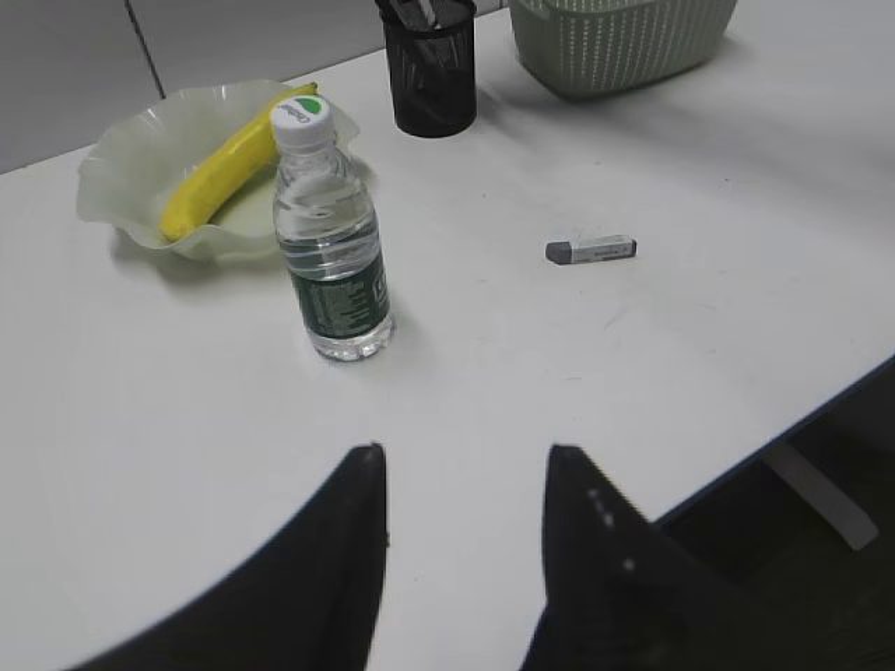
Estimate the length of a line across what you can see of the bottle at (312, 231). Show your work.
Real size ≈ 5.6 cm
Opposite edges: (278, 243), (374, 212)
Size in the image = √((374 − 278)² + (243 − 212)²) = 101 px
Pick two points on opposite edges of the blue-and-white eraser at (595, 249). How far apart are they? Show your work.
Real size ≈ 6.5 cm
Opposite edges: (545, 255), (636, 245)
Size in the image = √((636 − 545)² + (255 − 245)²) = 92 px
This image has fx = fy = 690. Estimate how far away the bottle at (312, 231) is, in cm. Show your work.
Depth = focal length × real size / size in the image = 690 × 5.6 / 101 = 38.3 cm
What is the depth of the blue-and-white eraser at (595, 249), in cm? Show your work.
Depth = focal length × real size / size in the image = 690 × 6.5 / 92 = 48.8 cm
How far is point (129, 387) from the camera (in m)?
0.448
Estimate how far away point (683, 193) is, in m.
0.554
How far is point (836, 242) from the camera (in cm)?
50.7
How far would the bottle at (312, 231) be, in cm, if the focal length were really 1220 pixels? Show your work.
Depth = focal length × real size / size in the image = 1220 × 5.6 / 101 = 67.6 cm
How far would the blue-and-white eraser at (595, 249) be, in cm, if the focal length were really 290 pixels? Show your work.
Depth = focal length × real size / size in the image = 290 × 6.5 / 92 = 20.5 cm
